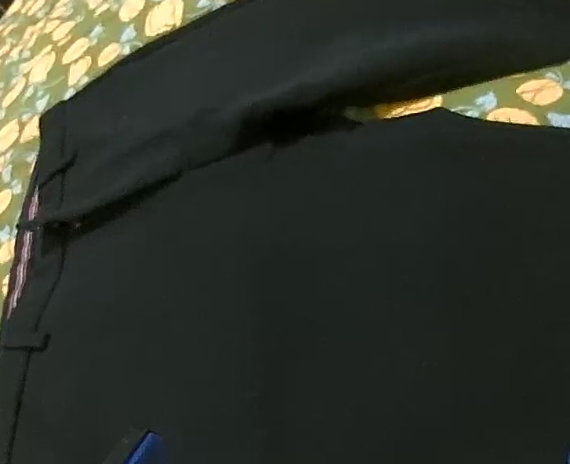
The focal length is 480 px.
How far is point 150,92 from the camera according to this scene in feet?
1.296

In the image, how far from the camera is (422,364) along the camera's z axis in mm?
217

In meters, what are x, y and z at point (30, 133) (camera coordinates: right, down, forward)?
(-0.282, -0.113, 0.475)

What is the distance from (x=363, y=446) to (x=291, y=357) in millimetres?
58

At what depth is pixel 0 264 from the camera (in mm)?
391

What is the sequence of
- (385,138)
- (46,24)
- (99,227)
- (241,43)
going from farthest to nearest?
(46,24) > (241,43) > (99,227) > (385,138)

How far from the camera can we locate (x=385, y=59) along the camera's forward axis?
304mm

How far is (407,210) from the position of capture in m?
0.253

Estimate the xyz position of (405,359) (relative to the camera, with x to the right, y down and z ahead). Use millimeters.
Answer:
(57, 60, 221)

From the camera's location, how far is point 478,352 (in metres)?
0.210

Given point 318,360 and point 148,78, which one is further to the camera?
point 148,78

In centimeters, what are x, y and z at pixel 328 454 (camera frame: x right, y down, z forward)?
(1.8, 10.5, 21.4)

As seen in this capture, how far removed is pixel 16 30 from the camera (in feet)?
2.266

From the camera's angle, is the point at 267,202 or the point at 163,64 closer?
the point at 267,202

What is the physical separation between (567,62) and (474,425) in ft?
0.830

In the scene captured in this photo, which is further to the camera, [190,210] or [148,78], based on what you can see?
[148,78]

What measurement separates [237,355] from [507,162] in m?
0.182

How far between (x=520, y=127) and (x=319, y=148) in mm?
121

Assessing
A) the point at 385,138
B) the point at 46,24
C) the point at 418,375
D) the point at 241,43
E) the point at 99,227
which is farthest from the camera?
the point at 46,24

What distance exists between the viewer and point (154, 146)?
1.098 feet

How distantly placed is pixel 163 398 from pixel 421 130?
0.696 feet

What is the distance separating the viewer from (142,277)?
0.296m

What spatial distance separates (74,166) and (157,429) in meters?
0.241
